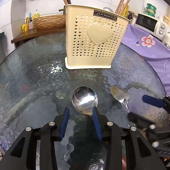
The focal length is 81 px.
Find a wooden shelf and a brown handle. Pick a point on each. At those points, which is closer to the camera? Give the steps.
Wooden shelf: at (35, 34), depth ≈ 49.1 cm
Brown handle: at (85, 99), depth ≈ 13.4 cm
Compare the depths: 13.4 < 49.1
Closer to the camera: brown handle
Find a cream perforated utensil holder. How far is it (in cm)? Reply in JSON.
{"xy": [92, 39], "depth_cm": 14.5}
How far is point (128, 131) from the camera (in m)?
0.06
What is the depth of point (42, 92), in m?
0.15
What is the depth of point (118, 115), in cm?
13.9
